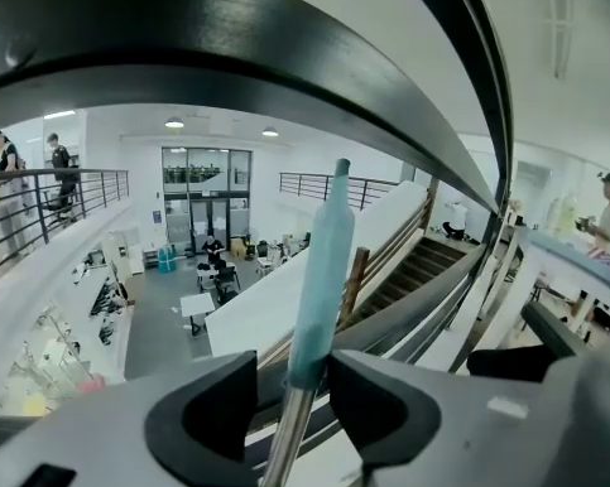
**Find the distance between the teal grip located at x=322, y=284 and the camera. Answer in meters. Return JSON.**
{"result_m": 0.10}

**Which is farther out, pixel x=143, y=332 or pixel x=131, y=352? Return JSON.**
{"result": "pixel x=143, y=332"}

**If I drew a straight line from the teal grip located at x=322, y=284 to pixel x=409, y=254, how long would it be? Answer in meters. Return JSON.**
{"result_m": 4.19}

**Compare pixel x=417, y=232 with pixel x=210, y=276: which one is closer to the camera? Return JSON.**
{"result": "pixel x=417, y=232"}

**Along the viewing direction, how far away is pixel x=409, y=254? Answer in meters. Return JSON.**
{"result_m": 3.70}

